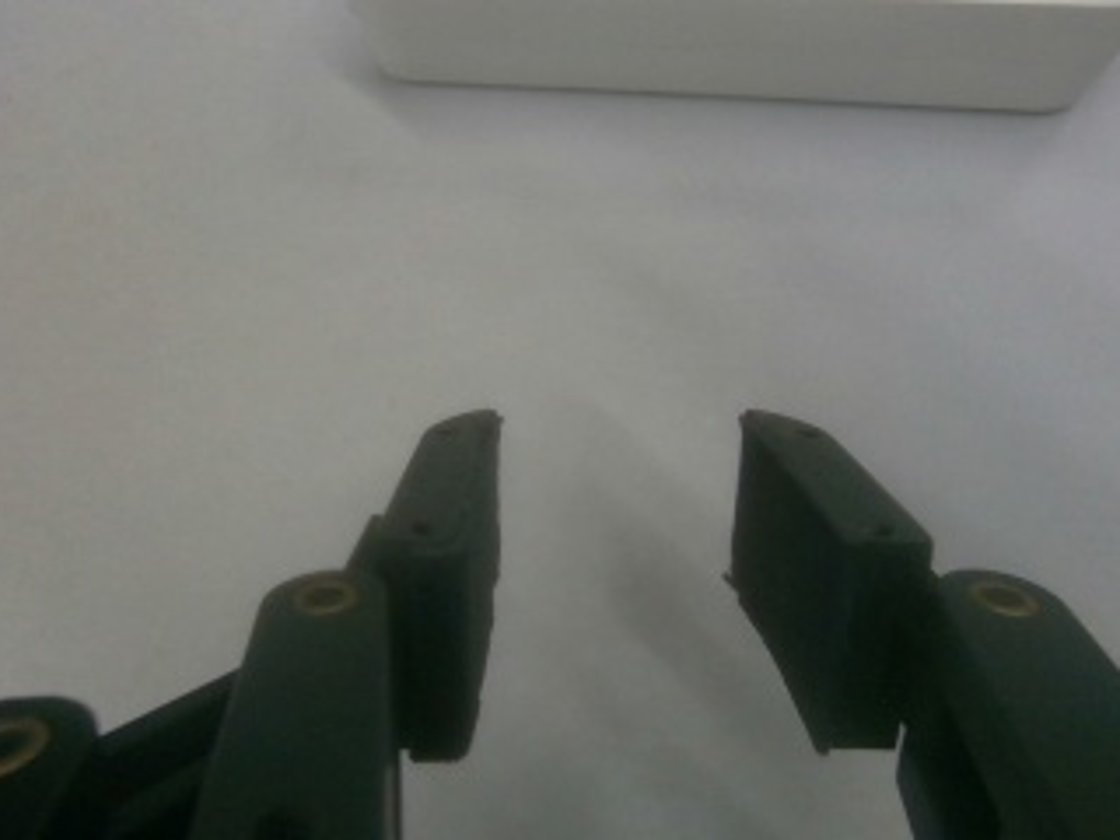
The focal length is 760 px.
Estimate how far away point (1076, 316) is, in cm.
15.2
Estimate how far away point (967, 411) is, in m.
0.14
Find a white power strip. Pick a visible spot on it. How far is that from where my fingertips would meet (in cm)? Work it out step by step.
Where the fingertips would meet: at (611, 463), depth ≈ 11.2 cm
White power strip: at (946, 54), depth ≈ 15.8 cm
Forward = object depth - fingertip depth = 15.8 - 11.2 = 4.6 cm
Right of the fingertips ≈ 7.4 cm
Down from the fingertips ≈ -8.3 cm
Distance = √(forward² + right² + down²) = √(4.6² + 7.4² + (-8.3)²) = 12.0 cm
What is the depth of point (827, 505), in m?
0.08
